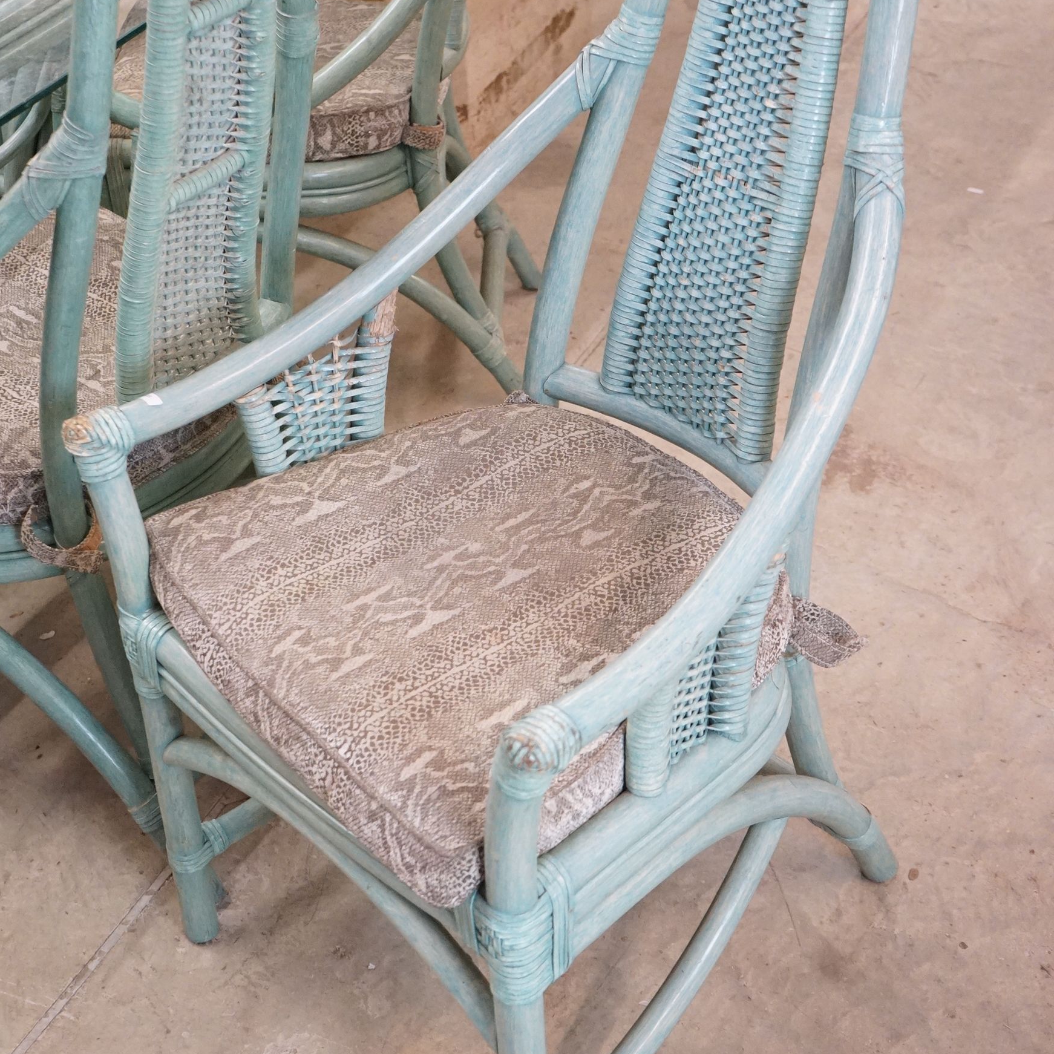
width of the patterned seat cushion located at (439,610)	0.45m.
range to the patterned seat cushion located at (439,610)	2.07m.
